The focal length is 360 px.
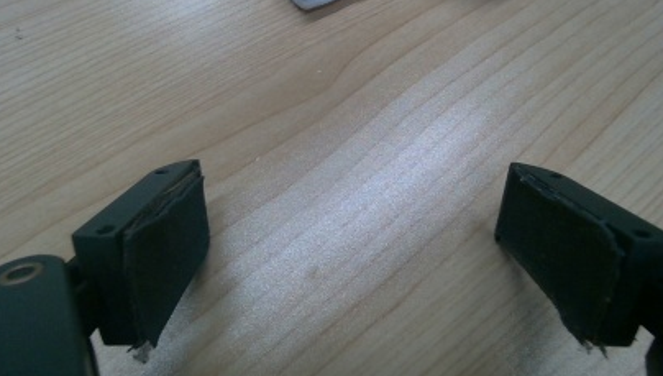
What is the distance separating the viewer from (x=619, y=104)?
126 mm

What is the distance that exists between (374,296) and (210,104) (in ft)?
0.266

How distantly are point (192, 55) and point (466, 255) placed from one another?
11.4 cm

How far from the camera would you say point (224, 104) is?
0.120 meters

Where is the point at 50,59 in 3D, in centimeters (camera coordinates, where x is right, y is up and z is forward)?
(-10.0, 4.5, 12.5)

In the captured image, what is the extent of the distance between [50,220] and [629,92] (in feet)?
0.641

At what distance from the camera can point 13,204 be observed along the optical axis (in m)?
0.103

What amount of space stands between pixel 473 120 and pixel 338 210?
0.186 feet

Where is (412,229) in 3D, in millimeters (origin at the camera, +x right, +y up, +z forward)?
(24, -12, 104)

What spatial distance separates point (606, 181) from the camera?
11.3cm

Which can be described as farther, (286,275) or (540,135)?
(540,135)

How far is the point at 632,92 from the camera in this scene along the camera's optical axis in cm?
12.8

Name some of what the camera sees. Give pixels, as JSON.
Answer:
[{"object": "cloth", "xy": [315, 2]}]

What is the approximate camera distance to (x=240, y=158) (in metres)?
0.112

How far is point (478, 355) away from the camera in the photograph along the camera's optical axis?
9.1 cm

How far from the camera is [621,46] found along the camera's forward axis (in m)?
0.137

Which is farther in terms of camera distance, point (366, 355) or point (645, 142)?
point (645, 142)

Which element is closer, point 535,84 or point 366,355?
point 366,355
